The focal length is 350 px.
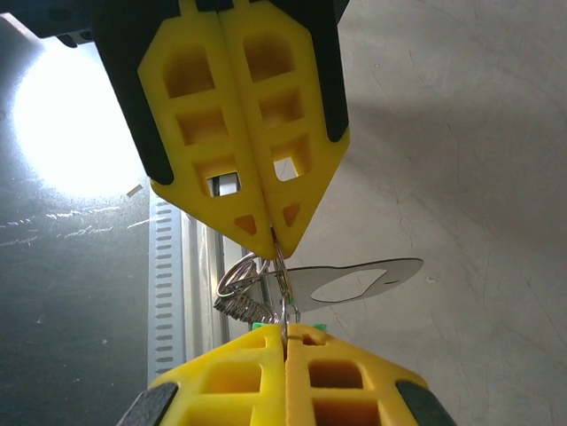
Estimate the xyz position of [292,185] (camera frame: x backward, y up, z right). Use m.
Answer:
(-0.090, 0.007, 0.003)

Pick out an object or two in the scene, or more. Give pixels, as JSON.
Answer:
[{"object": "keyring", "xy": [252, 284]}]

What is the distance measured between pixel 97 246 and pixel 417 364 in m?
0.373

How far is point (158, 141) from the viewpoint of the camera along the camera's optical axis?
0.080 meters

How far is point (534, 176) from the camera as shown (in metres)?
0.371

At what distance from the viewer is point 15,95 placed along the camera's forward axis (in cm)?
50.4

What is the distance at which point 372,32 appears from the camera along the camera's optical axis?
1.507 ft

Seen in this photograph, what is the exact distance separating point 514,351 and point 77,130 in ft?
1.873

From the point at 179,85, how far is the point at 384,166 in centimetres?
34.8

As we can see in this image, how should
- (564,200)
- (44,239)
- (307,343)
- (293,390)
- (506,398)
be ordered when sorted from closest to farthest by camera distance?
1. (293,390)
2. (307,343)
3. (506,398)
4. (564,200)
5. (44,239)

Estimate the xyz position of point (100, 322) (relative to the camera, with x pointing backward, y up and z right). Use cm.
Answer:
(-38.1, -11.9, -19.7)

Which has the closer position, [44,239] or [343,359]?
[343,359]

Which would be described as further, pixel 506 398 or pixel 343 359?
pixel 506 398

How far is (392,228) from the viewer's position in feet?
1.226

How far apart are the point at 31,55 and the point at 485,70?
64.1cm

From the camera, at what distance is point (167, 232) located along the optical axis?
0.406 meters

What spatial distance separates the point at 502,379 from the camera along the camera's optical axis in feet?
1.039

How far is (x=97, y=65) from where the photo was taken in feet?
1.646
